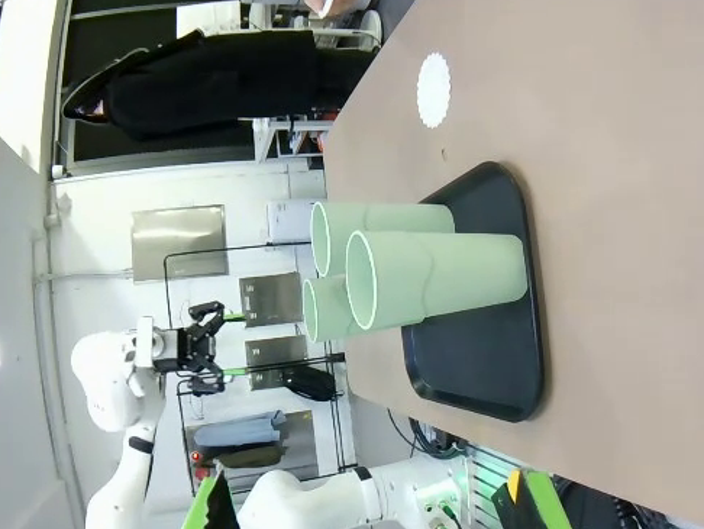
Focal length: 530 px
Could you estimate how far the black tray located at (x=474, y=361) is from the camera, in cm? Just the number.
60.7

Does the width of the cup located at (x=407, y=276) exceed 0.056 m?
yes

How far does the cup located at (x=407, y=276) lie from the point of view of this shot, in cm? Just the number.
42.8

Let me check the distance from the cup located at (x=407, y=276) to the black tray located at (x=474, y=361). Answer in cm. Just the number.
21.6

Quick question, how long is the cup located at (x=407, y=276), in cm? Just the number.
17.0

